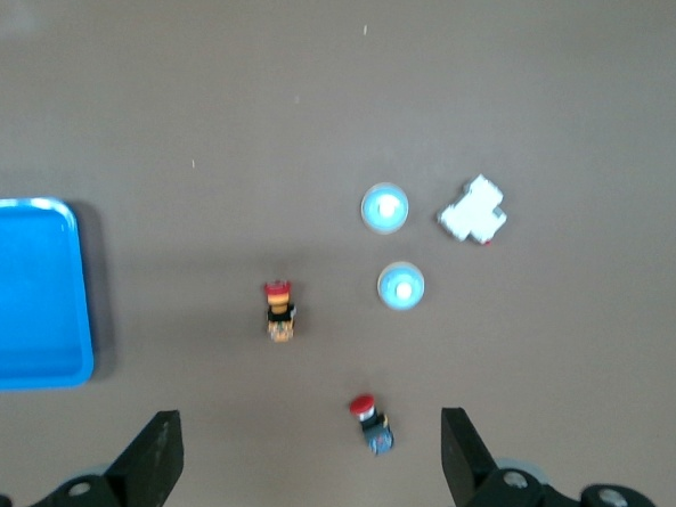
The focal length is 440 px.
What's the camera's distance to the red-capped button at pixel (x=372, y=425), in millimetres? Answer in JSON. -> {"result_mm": 620}
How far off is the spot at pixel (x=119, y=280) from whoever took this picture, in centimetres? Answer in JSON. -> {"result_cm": 63}
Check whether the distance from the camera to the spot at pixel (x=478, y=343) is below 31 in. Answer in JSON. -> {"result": true}
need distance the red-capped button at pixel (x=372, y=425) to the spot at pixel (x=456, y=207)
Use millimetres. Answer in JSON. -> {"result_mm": 324}
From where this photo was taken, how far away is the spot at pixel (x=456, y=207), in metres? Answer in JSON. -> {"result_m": 0.58}
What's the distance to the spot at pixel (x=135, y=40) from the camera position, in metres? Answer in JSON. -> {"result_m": 0.59}
